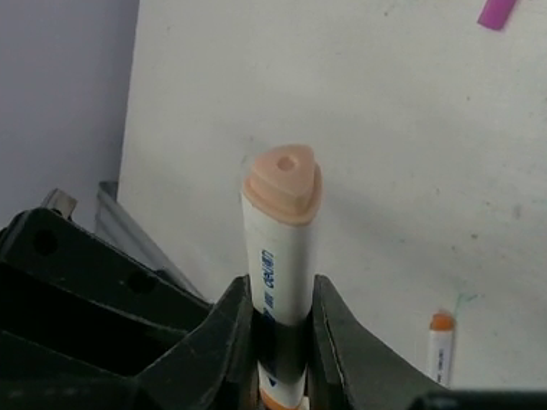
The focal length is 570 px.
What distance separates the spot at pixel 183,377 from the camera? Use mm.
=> approx. 77 mm
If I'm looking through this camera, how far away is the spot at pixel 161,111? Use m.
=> approx. 0.594 m
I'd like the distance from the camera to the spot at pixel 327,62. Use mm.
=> approx. 385 mm
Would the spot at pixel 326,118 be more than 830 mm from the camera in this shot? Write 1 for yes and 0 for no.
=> 0
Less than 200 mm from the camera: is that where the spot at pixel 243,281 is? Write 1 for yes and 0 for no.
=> 1
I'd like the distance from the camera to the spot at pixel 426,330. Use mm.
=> approx. 333 mm
